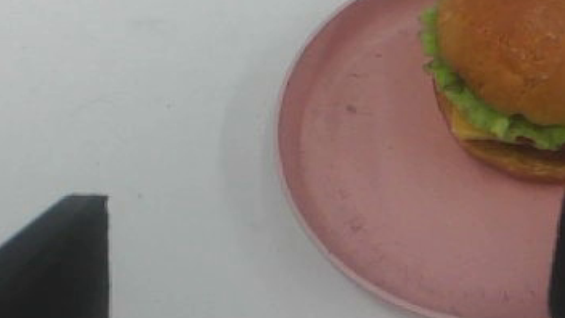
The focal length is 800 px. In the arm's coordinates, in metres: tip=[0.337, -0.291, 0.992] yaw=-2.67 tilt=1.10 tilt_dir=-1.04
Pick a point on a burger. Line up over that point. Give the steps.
Burger: pixel (557, 52)
Going straight down, the gripper lands: below the picture
Offset right in the picture ≈ 0.081 m
Offset up in the picture ≈ 0.156 m
Picture right, in the arm's axes = (cos(yaw), sin(yaw)) = (cos(-2.67), sin(-2.67)) = (-0.891, -0.454)
Picture up, in the arm's axes = (-sin(yaw), cos(yaw)) = (0.454, -0.891)
Move = offset right × picture right + offset up × picture up = 0.081 × (-0.891, -0.454) + 0.156 × (0.454, -0.891) = (-0.001, -0.176) m
Target = tip + move = (0.337, -0.291) + (-0.001, -0.176) = (0.336, -0.467) m
Length of the move = √((-0.001)² + (-0.176)²) = 0.176 m
Lined up before moving (within 0.02 m)? 0.176 ≥ 0.02, so no
